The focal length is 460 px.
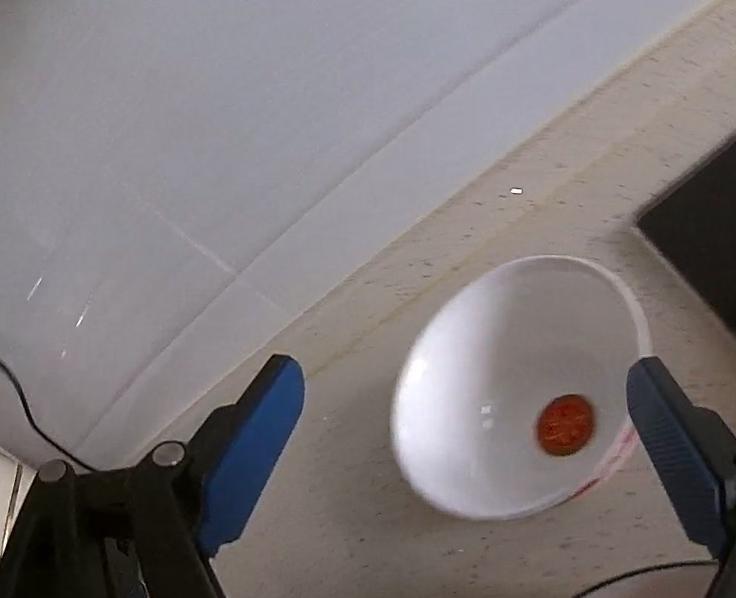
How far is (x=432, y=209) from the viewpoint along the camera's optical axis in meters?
0.304

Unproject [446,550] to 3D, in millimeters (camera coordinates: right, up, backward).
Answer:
(31, -118, -192)

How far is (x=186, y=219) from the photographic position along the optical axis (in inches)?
11.66

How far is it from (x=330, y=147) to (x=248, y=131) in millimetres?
53

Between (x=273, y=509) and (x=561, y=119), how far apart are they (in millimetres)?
329

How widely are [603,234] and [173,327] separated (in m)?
0.317

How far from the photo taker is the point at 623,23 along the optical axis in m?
0.229

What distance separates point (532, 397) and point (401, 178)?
0.163 metres

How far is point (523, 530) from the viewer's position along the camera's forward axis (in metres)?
0.172

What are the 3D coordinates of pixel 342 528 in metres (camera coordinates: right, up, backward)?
(-0.020, -0.133, -0.246)

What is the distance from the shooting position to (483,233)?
28.9 cm

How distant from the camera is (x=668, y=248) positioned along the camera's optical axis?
7.19 inches

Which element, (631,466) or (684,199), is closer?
(631,466)

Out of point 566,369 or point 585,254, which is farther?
point 585,254

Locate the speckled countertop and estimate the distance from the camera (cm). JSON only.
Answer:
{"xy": [384, 557], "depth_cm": 21.4}

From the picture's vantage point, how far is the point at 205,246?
0.310 meters

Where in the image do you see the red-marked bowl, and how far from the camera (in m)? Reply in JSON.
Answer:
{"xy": [520, 392], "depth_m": 0.205}

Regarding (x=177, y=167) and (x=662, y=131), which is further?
(x=177, y=167)

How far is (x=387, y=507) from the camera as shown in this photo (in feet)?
0.761
